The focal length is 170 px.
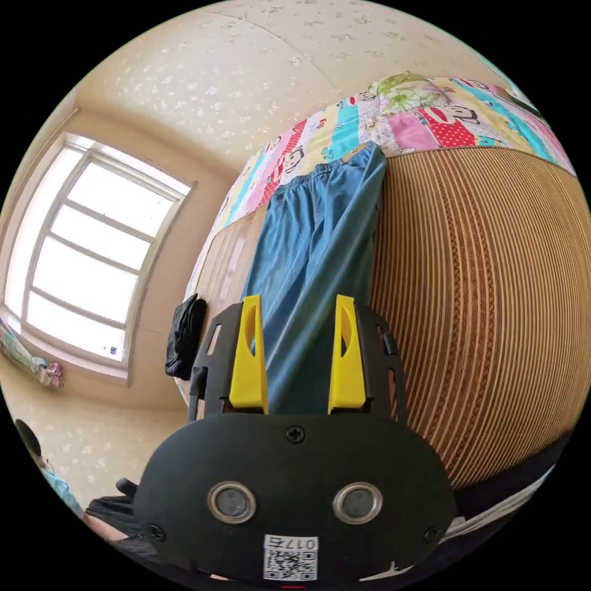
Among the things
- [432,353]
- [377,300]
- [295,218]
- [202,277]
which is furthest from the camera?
[202,277]

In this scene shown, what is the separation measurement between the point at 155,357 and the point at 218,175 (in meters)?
1.644

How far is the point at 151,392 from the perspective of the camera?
40.30 inches

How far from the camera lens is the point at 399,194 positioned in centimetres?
22.6

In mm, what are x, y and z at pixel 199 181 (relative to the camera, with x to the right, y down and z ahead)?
(-832, -1048, 1137)

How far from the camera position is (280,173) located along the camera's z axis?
54.3 cm

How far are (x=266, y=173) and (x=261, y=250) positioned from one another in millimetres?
512

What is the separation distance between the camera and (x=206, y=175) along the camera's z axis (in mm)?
1156

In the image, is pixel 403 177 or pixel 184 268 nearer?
pixel 403 177

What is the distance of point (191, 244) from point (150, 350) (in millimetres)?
909

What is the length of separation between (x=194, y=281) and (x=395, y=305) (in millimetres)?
942

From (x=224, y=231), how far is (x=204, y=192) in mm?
884

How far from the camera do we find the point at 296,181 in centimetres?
39.3

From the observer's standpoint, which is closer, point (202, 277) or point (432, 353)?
point (432, 353)

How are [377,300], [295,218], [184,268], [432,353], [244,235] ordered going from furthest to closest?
[184,268] > [244,235] > [295,218] > [377,300] > [432,353]

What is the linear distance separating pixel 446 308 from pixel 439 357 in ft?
0.188

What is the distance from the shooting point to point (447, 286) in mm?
157

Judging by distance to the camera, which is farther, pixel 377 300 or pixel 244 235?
pixel 244 235

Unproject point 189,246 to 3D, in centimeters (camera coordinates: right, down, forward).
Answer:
(-85.6, -45.0, 120.0)

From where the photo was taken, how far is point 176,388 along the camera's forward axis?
3.830 ft

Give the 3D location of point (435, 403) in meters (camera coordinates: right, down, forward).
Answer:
(0.154, 0.111, 0.131)

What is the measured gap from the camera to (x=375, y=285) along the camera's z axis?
22.3cm

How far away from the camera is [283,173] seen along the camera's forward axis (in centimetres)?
52.6
